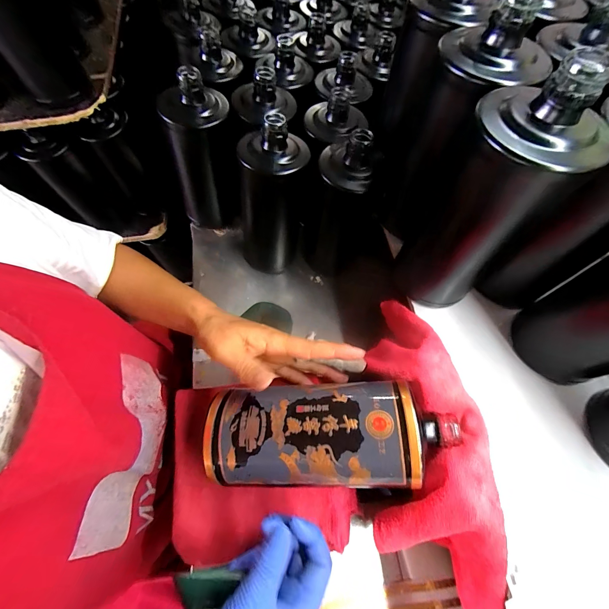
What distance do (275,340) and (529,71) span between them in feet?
0.868

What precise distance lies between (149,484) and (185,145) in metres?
0.378

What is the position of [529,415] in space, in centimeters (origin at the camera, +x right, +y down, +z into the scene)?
(20.5, 10.1, 27.5)

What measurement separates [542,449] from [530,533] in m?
0.068

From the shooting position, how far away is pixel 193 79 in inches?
12.52

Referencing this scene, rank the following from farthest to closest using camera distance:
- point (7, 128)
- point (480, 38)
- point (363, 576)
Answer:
1. point (7, 128)
2. point (363, 576)
3. point (480, 38)

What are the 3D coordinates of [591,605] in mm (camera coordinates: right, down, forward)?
(197, 206, 206)

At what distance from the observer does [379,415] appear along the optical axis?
0.719 ft

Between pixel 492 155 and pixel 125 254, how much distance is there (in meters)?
0.376

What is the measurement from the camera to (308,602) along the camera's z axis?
21.0 centimetres

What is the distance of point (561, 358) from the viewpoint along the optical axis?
26.2 centimetres

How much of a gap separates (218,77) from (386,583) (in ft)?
1.980

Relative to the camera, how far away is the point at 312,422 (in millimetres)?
226

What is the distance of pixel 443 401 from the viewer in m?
0.239

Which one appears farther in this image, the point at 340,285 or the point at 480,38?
the point at 340,285

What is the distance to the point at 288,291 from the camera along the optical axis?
0.442 m

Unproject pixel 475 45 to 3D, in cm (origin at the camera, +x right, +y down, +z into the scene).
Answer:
(12.0, -18.2, 21.1)

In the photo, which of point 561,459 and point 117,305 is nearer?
point 561,459

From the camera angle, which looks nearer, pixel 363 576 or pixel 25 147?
pixel 363 576

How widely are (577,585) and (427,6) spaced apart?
45.0cm

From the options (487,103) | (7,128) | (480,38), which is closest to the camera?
(487,103)

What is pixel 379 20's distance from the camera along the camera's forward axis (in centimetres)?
47.2

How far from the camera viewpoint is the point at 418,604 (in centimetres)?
29.5
